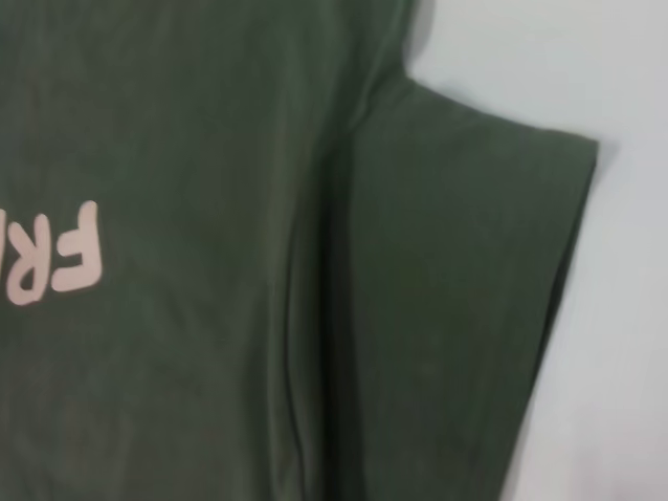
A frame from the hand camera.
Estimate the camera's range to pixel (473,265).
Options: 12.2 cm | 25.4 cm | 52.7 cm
25.4 cm
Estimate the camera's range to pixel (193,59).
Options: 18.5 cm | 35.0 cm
35.0 cm
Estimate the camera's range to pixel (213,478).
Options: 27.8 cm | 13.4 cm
27.8 cm
